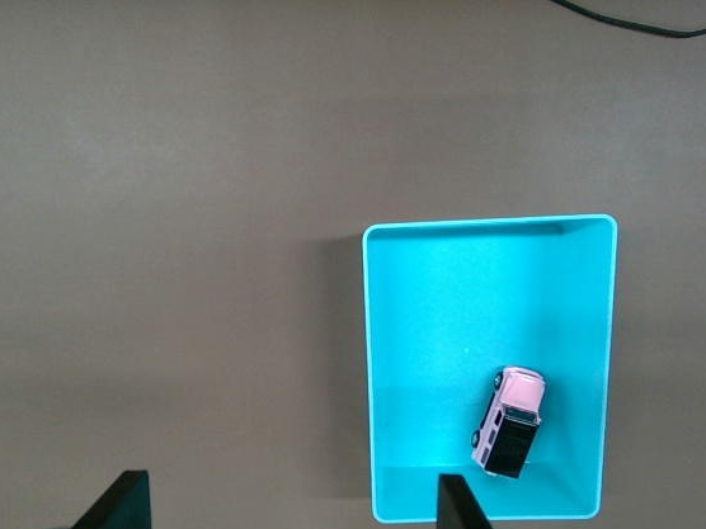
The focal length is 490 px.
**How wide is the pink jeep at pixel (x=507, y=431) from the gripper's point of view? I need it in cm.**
5.7 centimetres.

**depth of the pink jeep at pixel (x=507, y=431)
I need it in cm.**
54.8 centimetres.

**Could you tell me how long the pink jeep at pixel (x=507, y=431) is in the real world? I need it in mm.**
127 millimetres.

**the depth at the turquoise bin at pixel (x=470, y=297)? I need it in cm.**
57.4 centimetres.

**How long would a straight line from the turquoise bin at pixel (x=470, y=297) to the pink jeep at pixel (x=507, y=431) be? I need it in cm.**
15.7 centimetres.

